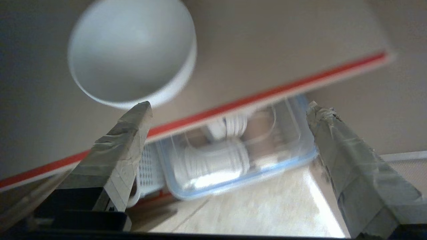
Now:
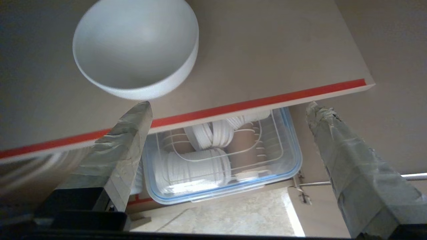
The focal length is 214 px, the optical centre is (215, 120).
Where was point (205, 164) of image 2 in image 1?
[222, 155]
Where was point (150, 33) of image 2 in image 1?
[146, 36]
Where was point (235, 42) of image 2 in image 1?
[235, 31]
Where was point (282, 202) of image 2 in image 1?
[304, 181]
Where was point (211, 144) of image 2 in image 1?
[226, 134]
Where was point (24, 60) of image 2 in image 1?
[32, 80]
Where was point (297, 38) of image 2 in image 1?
[302, 16]
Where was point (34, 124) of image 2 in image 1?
[51, 142]
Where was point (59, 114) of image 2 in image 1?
[72, 129]
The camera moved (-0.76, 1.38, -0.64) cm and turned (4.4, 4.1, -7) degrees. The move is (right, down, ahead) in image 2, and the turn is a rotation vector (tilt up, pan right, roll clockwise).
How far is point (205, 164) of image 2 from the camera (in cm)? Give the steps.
Match in image 1: (222, 155)
Lens distortion: small
Without the rotation = (222, 155) rotated by (-4.4, -4.1, 7) degrees = (201, 172)
Parallax in y = 172 - 164 = 8 px, too small to triangulate
Estimated depth: about 41.4 cm
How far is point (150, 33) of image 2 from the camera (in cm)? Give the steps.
Match in image 1: (146, 36)
Lens distortion: small
Without the rotation = (146, 36) rotated by (-4.4, -4.1, 7) degrees = (141, 44)
Parallax in y = 44 - 33 = 11 px
Pixels from centre = 44 - 120 = -76 px
Depth = (focal length * move down - pixels from centre * move ahead) / parallax = (214 * 1.38 - (-76) * (-0.64)) / 11 = (295.32 - 48.64) / 11 = 246.68 / 11 = 22.4 cm
